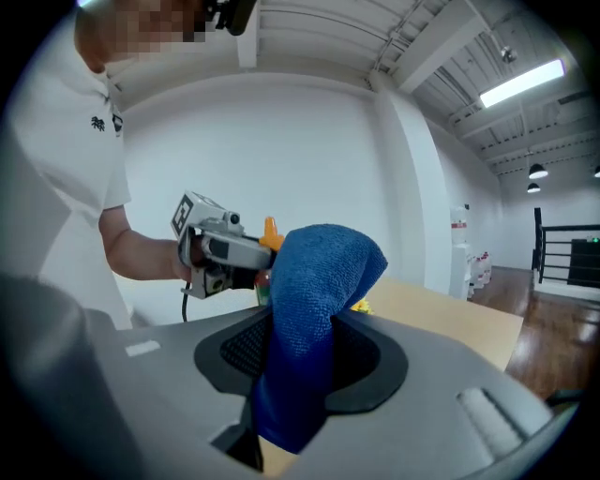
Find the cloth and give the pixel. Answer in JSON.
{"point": [309, 319]}
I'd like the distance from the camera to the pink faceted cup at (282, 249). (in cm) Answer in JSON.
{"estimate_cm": null}
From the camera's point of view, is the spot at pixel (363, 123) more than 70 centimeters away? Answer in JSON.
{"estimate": true}
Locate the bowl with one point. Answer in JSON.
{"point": null}
